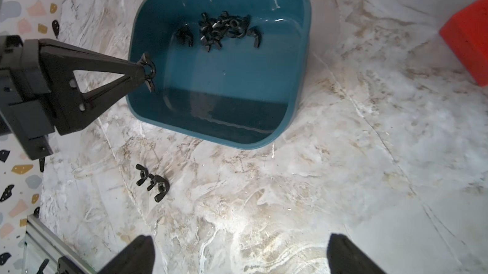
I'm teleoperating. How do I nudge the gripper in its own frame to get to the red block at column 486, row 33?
Right by 17.9 centimeters / up by 7.8 centimeters / forward by 10.3 centimeters.
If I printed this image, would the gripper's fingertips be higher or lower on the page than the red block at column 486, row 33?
Lower.
